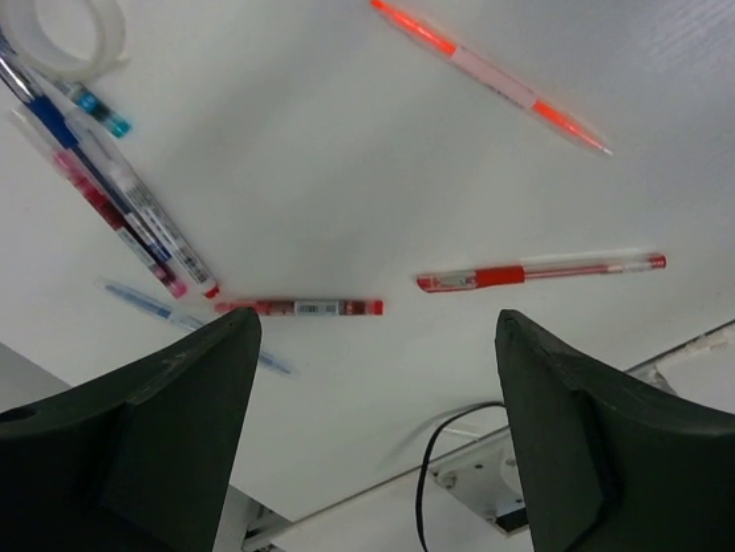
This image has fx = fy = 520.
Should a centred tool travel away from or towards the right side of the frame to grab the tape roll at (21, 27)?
Away from.
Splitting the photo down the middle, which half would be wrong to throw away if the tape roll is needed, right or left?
Left.
